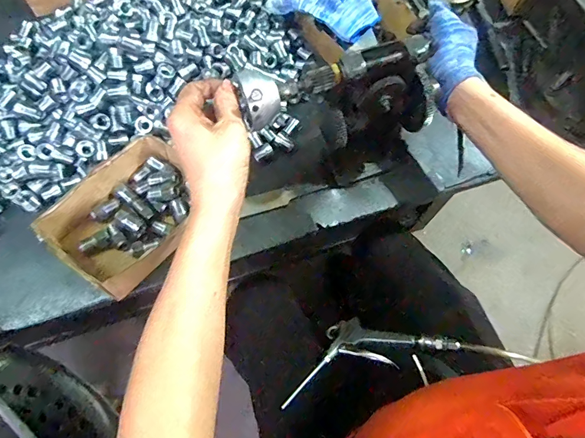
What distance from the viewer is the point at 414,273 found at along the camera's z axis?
590 mm

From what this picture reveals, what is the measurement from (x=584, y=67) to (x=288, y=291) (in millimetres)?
514

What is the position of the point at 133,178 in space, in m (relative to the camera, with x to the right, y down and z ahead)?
(-0.196, -0.051, 0.481)

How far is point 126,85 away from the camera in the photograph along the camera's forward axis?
47.8cm

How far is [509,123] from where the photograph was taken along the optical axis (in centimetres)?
41.8

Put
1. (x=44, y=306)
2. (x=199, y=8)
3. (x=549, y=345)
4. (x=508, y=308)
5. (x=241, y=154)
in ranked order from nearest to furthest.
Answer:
(x=241, y=154) < (x=44, y=306) < (x=199, y=8) < (x=549, y=345) < (x=508, y=308)

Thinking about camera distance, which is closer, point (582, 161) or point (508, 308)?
point (582, 161)

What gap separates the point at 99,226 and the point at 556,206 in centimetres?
49.5

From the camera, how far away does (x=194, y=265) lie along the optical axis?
0.979 feet

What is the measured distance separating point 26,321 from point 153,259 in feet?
0.49

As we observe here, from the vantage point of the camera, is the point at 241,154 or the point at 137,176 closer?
the point at 241,154

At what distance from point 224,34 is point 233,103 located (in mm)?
256

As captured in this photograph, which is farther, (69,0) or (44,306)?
(69,0)

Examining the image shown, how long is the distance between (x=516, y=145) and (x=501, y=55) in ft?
0.91

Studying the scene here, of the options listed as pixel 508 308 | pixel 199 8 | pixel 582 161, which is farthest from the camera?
pixel 508 308

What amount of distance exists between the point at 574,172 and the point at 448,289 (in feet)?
0.85

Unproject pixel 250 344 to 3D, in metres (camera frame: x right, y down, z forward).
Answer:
(-0.062, 0.183, 0.570)

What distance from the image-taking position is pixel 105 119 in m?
0.48

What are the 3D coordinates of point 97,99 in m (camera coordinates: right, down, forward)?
(-0.232, -0.143, 0.464)

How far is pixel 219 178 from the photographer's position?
31.1 cm

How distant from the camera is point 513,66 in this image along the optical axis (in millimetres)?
603

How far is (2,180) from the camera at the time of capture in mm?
469

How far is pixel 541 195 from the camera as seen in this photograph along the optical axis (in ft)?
1.33
